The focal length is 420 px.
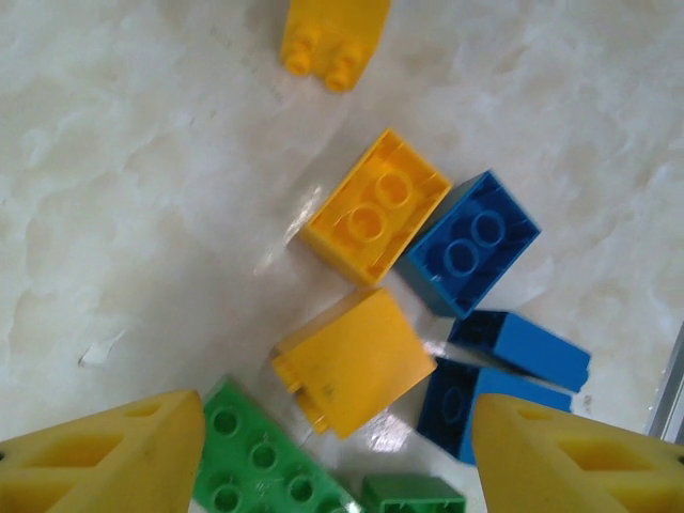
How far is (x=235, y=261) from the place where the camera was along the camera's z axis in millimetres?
154

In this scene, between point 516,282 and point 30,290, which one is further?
point 516,282

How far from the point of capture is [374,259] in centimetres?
14.6

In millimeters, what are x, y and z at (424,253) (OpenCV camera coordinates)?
(33, -2, 154)

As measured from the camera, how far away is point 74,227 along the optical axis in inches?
5.62

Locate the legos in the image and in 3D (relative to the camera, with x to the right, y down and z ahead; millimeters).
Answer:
(363, 219), at (10, -14, 145)

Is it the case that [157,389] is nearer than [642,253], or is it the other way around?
[157,389]

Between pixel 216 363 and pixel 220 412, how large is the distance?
2.3 centimetres

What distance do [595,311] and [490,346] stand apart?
0.08 meters

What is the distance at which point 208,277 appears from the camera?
0.15m

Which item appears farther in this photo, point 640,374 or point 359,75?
point 640,374

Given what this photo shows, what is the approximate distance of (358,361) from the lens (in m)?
0.13

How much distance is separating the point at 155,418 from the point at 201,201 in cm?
9.3

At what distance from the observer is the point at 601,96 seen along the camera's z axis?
0.20 m

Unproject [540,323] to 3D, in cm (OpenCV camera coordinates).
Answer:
(8.9, 2.7, 18.2)

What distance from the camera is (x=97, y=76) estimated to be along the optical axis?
14.9 cm

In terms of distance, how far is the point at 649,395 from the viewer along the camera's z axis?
0.628 feet

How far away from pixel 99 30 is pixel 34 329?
10.8 cm
